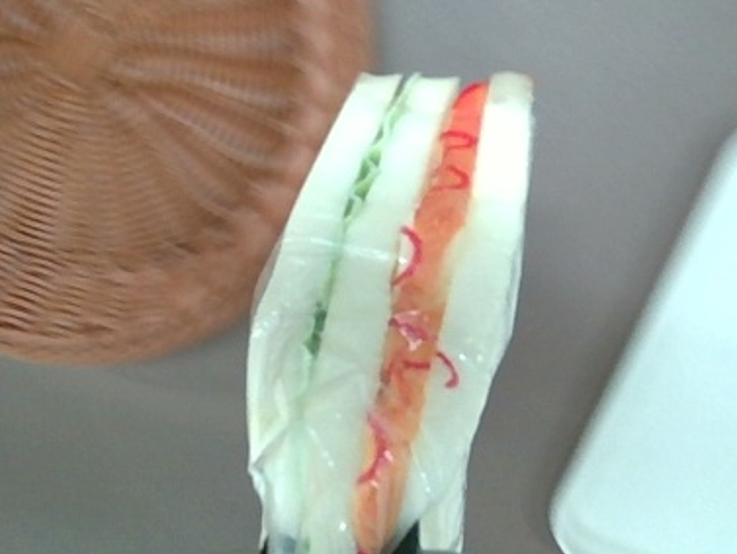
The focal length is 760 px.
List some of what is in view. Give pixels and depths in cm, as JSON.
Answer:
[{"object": "sandwich", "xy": [405, 323], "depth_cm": 15.3}]

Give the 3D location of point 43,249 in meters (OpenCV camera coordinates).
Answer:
(-0.172, -0.015, 0.412)

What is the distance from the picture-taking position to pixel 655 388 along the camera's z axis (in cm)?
40.1

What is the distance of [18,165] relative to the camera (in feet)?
1.32

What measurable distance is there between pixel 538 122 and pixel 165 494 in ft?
0.98

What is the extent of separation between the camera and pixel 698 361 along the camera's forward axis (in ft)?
1.30

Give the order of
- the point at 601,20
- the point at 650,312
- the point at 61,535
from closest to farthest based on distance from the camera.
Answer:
the point at 601,20 < the point at 650,312 < the point at 61,535

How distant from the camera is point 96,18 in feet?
1.26

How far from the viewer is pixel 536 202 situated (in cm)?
39.1

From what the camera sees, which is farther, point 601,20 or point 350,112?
point 601,20

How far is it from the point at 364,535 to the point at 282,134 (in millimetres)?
272

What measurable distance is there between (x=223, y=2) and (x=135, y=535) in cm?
30.6

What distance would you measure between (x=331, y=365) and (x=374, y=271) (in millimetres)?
22

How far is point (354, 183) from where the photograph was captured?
17.4 cm

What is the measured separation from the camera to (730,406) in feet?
1.31

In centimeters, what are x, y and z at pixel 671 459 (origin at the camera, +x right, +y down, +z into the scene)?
(16.7, 10.0, 40.8)

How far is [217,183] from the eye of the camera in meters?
0.39

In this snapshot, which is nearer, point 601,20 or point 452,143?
point 452,143
